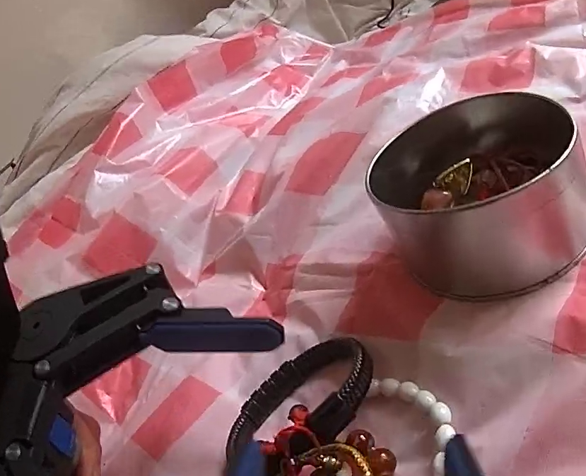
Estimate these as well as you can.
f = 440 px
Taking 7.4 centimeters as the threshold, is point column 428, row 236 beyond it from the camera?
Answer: yes
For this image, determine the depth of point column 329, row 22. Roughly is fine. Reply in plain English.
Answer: That's 70 centimeters.
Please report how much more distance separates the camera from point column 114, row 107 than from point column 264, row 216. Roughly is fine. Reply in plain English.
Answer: 16 centimeters more distance.
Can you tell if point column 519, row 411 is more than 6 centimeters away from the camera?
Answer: yes
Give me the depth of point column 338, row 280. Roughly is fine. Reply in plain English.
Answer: Close to 24 centimeters.
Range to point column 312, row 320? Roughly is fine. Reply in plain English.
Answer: It's 23 centimeters away.
